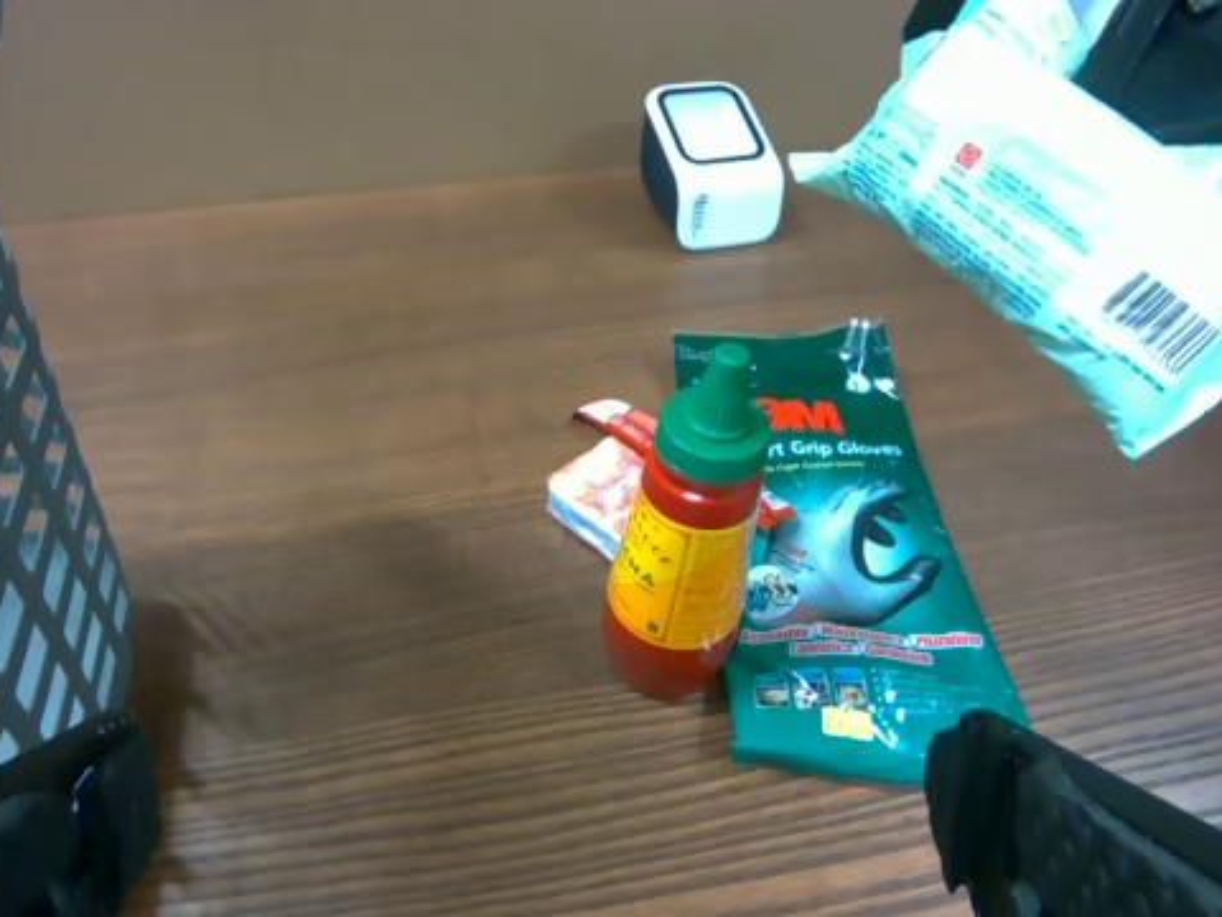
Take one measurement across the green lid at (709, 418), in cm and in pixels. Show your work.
Actual span ≈ 3.5 cm
Opposite edges: (658, 432), (756, 406)
Span in the image = √((756 - 658)² + (432 - 406)²) = 101 px
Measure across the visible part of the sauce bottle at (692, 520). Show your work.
Actual span ≈ 4.3 cm
Opposite edges: (636, 509), (748, 531)
Span in the image = √((748 - 636)² + (531 - 509)²) = 114 px
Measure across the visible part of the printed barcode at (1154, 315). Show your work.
Actual span ≈ 2.3 cm
Opposite edges: (1123, 288), (1199, 355)
Span in the image = √((1199 - 1123)² + (355 - 288)²) = 101 px
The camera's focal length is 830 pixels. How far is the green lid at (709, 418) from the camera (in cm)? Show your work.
Depth = focal length · actual span / span in the image = 830 · 3.5 / 101 = 28.8 cm
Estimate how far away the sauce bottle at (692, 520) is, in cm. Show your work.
Depth = focal length · actual span / span in the image = 830 · 4.3 / 114 = 31.3 cm
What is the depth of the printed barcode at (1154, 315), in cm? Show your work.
Depth = focal length · actual span / span in the image = 830 · 2.3 / 101 = 18.9 cm
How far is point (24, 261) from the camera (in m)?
0.632
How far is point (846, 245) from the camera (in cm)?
67.2
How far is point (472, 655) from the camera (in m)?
0.398
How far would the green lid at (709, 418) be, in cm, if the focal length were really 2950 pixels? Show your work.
Depth = focal length · actual span / span in the image = 2950 · 3.5 / 101 = 102.2 cm
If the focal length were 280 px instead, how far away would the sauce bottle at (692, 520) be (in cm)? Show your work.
Depth = focal length · actual span / span in the image = 280 · 4.3 / 114 = 10.6 cm
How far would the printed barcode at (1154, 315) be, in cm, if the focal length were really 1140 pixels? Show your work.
Depth = focal length · actual span / span in the image = 1140 · 2.3 / 101 = 26.0 cm
